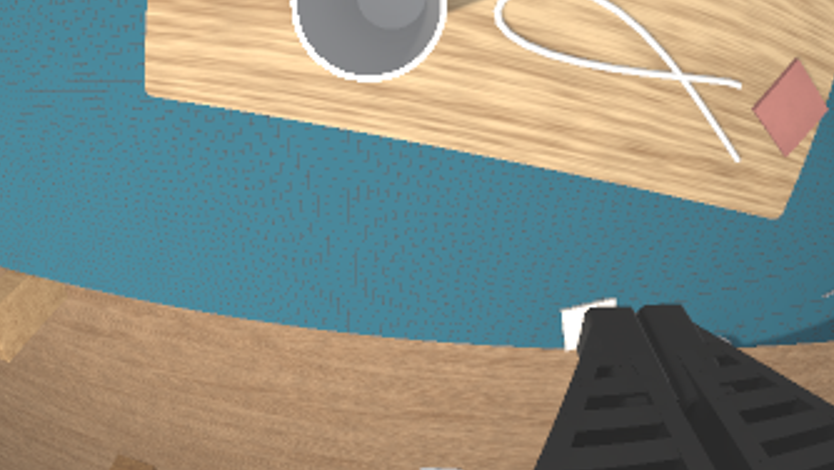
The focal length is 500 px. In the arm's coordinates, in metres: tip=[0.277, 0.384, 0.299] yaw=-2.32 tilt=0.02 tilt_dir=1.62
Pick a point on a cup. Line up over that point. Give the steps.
Cup: pixel (368, 3)
Where the gripper would land: (490, 50)
Offset right in the picture ≈ -0.088 m
Offset up in the picture ≈ 0.034 m
Picture right, in the arm's axes = (cos(yaw), sin(yaw)) = (cos(-2.32), sin(-2.32)) = (-0.681, -0.732)
Picture up, in the arm's axes = (-sin(yaw), cos(yaw)) = (0.732, -0.681)
Move = offset right · picture right + offset up · picture up = -0.088 · (-0.681, -0.732) + 0.034 · (0.732, -0.681) = (0.085, 0.041) m
Target = tip + move = (0.277, 0.384) + (0.085, 0.041) = (0.362, 0.425) m
Length of the move = √(0.085² + 0.041²) = 0.094 m
Lined up before the move (within 0.02 m)? 0.094 ≥ 0.02, so no
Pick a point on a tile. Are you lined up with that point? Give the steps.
Tile: pixel (790, 108)
Where the gripper would land: (490, 50)
Offset right in the picture ≈ 0.269 m
Offset up in the picture ≈ -0.025 m
Picture right, in the arm's axes = (cos(yaw), sin(yaw)) = (cos(-2.32), sin(-2.32)) = (-0.681, -0.732)
Picture up, in the arm's axes = (-sin(yaw), cos(yaw)) = (0.732, -0.681)
Move = offset right · picture right + offset up · picture up = 0.269 · (-0.681, -0.732) + (-0.025) · (0.732, -0.681) = (-0.201, -0.180) m
Target = tip + move = (0.277, 0.384) + (-0.201, -0.180) = (0.076, 0.204) m
Length of the move = √((-0.201)² + (-0.180)²) = 0.270 m
Lined up (within 0.02 m)? 0.270 ≥ 0.02, so no
